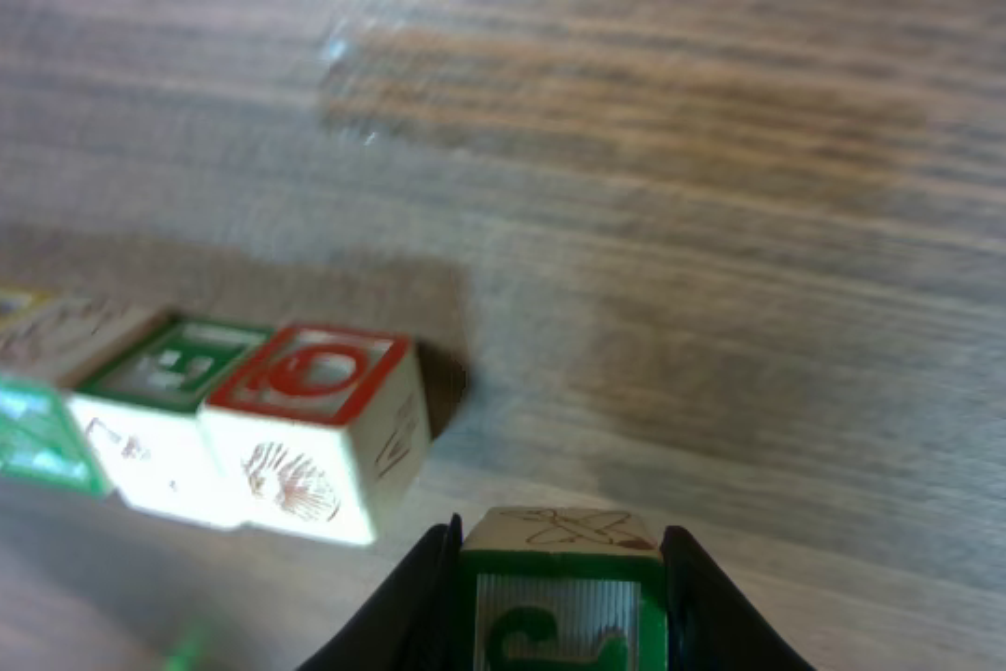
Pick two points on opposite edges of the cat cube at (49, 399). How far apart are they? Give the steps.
Actual size ≈ 3.9 cm
Edges: (33, 477), (71, 296)
Size in the image = √((71 − 33)² + (477 − 296)²) = 185 px
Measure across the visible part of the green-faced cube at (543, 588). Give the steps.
Actual size ≈ 2.7 cm
Edges: (459, 588), (664, 588)
Size in the image = 664 − 459 = 205 px
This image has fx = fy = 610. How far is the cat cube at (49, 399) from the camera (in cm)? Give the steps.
Distance = focal length × actual size ÷ size in the image = 610 × 3.9 ÷ 185 = 12.9 cm
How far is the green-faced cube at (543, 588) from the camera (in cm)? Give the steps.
Distance = focal length × actual size ÷ size in the image = 610 × 2.7 ÷ 205 = 8.0 cm
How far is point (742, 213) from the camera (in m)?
0.095
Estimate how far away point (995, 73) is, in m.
0.078
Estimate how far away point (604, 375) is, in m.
0.118
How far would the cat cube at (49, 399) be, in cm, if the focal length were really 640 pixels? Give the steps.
Distance = focal length × actual size ÷ size in the image = 640 × 3.9 ÷ 185 = 13.5 cm
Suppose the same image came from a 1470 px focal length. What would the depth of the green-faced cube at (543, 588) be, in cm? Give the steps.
Distance = focal length × actual size ÷ size in the image = 1470 × 2.7 ÷ 205 = 19.4 cm
